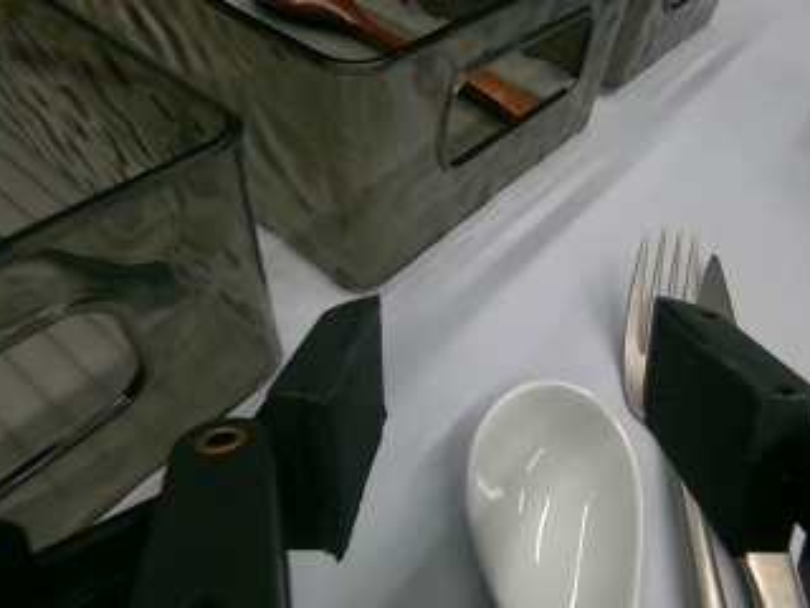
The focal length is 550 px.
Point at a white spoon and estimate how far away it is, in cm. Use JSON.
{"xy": [553, 485], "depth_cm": 12.9}
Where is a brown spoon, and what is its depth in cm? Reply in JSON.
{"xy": [502, 100], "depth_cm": 24.1}
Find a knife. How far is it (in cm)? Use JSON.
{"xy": [770, 578], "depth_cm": 13.1}
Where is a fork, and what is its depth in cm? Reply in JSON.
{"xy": [674, 272], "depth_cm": 19.8}
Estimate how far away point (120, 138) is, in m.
0.139
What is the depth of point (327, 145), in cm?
13.6
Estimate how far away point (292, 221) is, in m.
0.171
